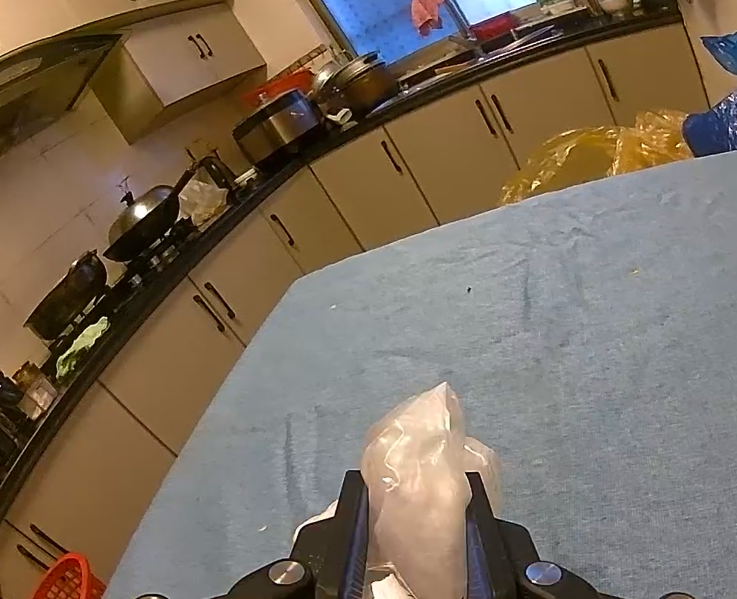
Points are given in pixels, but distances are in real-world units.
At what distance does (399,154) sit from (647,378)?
1.466 metres

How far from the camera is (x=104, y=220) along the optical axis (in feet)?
4.979

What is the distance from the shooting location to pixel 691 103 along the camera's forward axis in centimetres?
106.8

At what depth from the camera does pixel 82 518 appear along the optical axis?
0.756 m

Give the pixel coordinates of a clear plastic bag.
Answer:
(424, 500)

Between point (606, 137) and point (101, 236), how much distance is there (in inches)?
63.63

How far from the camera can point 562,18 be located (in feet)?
4.784

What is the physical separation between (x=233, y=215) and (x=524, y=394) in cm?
126.0

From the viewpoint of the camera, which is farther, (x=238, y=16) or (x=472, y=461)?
(x=238, y=16)

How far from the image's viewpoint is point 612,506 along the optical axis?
16.7 cm

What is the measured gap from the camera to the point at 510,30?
1.565 m

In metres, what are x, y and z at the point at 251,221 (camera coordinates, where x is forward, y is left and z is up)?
(1.416, 0.371, 0.255)

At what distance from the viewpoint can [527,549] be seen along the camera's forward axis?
0.259 feet

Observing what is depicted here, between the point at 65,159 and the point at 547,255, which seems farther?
the point at 65,159

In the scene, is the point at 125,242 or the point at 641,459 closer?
the point at 641,459

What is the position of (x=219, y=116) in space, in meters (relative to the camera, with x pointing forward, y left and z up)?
(2.105, 0.755, 0.938)

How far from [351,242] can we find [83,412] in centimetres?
122.2

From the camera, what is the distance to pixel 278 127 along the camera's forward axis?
1630 mm
